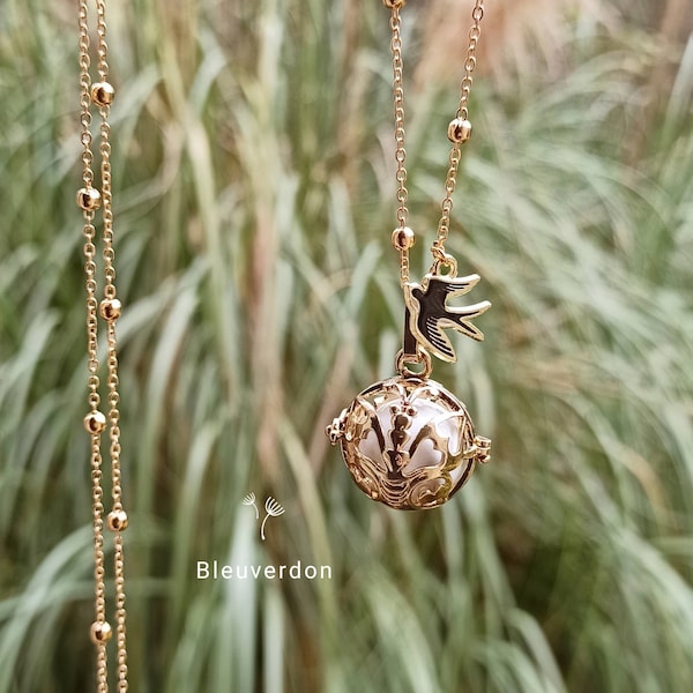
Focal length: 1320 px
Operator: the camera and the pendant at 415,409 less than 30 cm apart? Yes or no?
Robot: yes
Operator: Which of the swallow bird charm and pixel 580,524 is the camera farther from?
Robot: pixel 580,524
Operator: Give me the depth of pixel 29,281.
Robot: 28.2 cm
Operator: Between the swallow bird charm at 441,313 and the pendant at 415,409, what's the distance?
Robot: 1.4 cm
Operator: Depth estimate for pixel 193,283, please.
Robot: 26.3 cm
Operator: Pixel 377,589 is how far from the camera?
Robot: 25.4 cm
